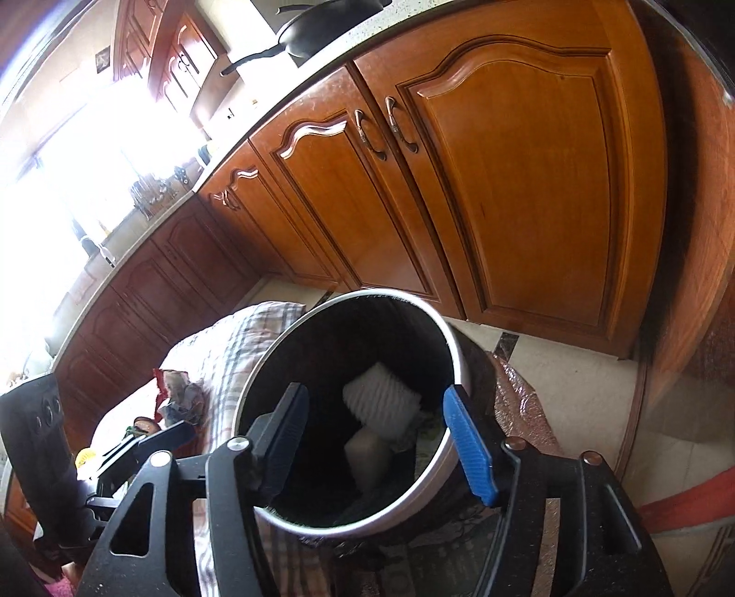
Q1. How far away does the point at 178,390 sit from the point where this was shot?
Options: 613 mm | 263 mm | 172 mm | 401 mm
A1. 263 mm

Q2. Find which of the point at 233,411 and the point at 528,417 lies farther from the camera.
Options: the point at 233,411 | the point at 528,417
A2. the point at 528,417

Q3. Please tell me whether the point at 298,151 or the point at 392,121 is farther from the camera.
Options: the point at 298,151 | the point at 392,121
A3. the point at 298,151

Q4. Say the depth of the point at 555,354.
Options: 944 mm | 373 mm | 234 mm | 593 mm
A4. 593 mm

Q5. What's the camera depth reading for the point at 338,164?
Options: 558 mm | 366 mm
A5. 558 mm

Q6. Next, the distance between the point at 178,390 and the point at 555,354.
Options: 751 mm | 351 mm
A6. 751 mm

